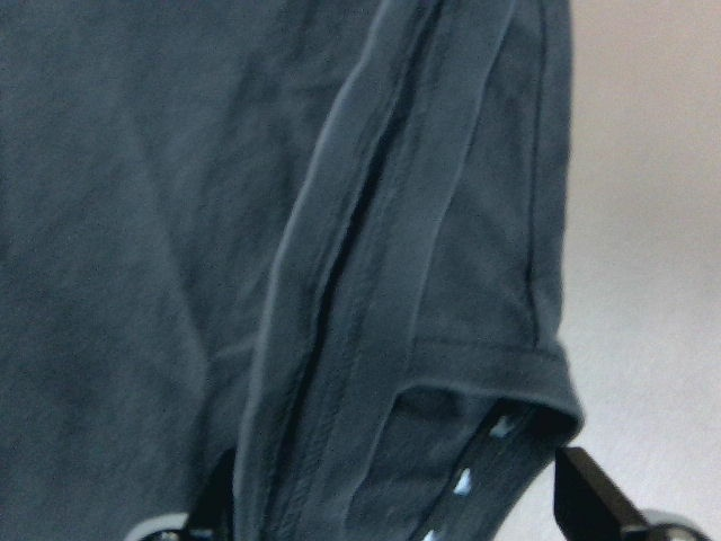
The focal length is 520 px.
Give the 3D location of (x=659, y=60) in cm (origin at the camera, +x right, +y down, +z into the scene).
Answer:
(11.3, -7.9, 19.8)

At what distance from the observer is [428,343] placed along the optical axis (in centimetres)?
15.6

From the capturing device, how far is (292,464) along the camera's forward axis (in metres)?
0.146

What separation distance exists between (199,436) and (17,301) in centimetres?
6.8

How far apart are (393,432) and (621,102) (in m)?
0.145

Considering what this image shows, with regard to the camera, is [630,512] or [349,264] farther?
[349,264]

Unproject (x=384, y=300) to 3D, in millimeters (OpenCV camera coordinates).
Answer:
(7, 10, 157)

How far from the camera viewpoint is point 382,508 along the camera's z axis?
0.498 feet

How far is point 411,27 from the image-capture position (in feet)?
0.571

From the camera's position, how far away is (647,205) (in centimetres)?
18.8

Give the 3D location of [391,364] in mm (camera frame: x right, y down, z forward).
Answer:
(9, 28, 153)

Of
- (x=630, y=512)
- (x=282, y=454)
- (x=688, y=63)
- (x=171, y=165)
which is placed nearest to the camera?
(x=630, y=512)

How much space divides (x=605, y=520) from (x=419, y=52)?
14.3cm

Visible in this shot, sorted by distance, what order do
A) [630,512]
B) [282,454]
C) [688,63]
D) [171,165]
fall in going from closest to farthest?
1. [630,512]
2. [282,454]
3. [171,165]
4. [688,63]

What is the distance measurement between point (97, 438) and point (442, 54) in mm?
163

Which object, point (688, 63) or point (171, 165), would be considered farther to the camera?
point (688, 63)

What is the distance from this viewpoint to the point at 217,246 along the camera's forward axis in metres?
0.167

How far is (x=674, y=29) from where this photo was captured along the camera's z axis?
0.659 feet

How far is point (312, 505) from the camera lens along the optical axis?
0.479ft

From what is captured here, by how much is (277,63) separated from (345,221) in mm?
61

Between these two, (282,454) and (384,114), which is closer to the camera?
(282,454)

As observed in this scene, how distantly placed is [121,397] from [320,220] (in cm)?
8.1

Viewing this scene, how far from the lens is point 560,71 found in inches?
7.42
